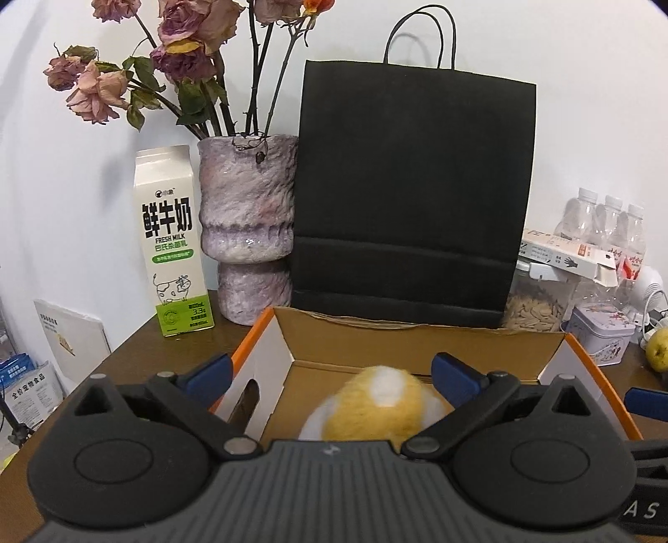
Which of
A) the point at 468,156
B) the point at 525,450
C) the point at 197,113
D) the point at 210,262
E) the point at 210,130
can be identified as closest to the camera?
the point at 525,450

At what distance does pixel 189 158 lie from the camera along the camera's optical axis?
33.0 centimetres

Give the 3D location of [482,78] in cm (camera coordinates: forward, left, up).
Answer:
(24.6, -15.5, 20.6)

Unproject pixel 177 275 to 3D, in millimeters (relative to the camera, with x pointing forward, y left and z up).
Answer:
(348, 190, 3)

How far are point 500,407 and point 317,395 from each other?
9.57 inches

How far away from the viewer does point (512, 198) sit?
11.15 inches

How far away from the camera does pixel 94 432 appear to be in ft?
0.165

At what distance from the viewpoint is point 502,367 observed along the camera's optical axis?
11.77 inches

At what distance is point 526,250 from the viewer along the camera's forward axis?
0.324 meters

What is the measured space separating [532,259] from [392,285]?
0.179m

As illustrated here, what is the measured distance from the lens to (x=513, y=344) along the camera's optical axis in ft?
0.938

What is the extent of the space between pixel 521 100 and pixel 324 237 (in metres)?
0.269

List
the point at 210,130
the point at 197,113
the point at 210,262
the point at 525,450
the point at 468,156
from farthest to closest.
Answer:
1. the point at 210,262
2. the point at 210,130
3. the point at 197,113
4. the point at 468,156
5. the point at 525,450

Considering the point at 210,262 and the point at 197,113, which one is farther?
the point at 210,262

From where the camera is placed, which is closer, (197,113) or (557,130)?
(197,113)

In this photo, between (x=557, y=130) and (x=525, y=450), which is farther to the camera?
(x=557, y=130)

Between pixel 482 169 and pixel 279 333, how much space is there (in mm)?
271

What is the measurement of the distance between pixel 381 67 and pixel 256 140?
15.6 centimetres

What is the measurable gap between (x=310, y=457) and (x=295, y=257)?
0.310 metres

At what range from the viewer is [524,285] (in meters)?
0.343

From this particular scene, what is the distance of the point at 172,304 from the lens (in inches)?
14.08

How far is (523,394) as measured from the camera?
8.1 cm

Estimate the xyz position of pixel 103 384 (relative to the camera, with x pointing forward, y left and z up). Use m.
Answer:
(0.074, 0.071, -0.033)
